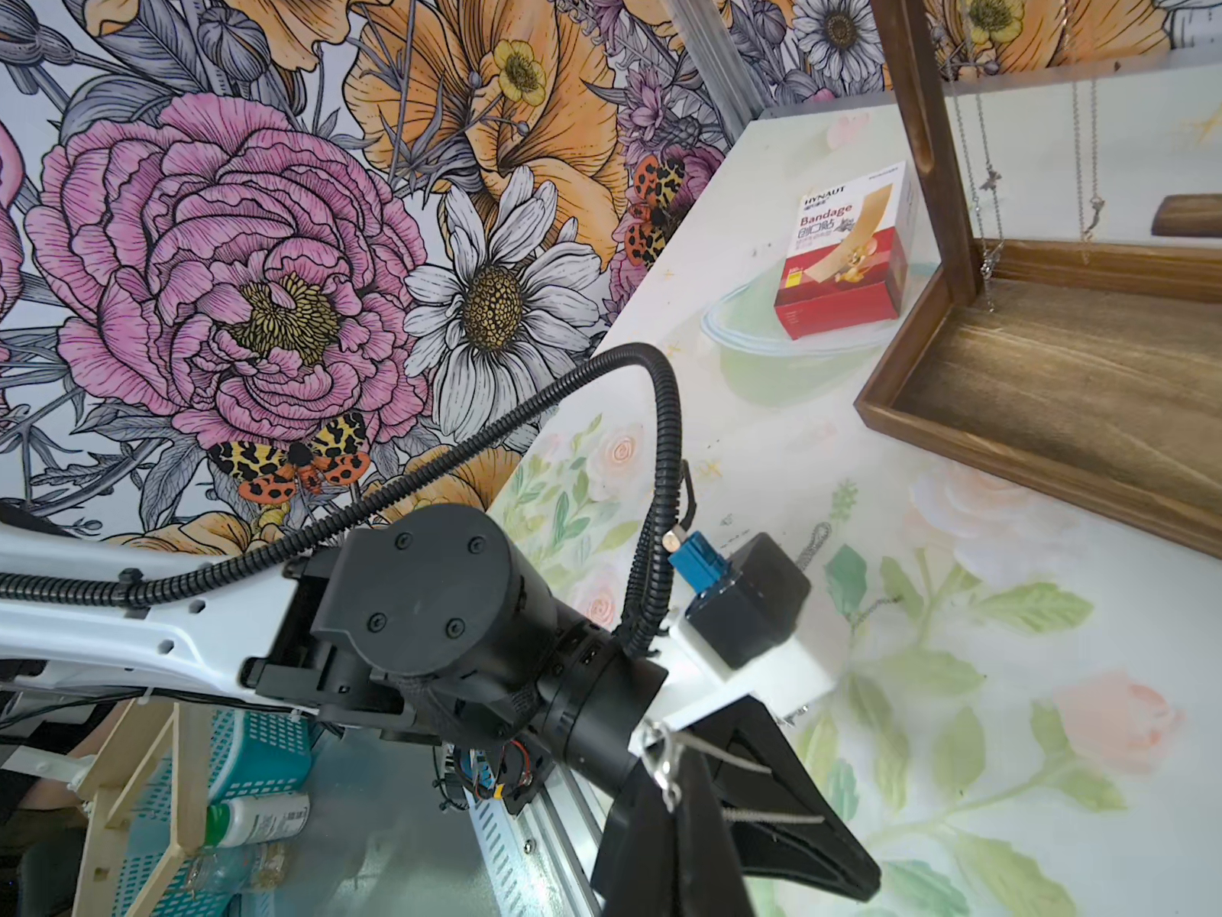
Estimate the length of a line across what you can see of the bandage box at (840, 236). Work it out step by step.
Actual span ≈ 13.4 cm
Opposite edges: (830, 188), (859, 323)
Apparent span = √((859 − 830)² + (323 − 188)²) = 138 px
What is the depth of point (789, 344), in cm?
50.9
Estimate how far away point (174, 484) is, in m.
0.572
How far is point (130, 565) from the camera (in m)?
0.246
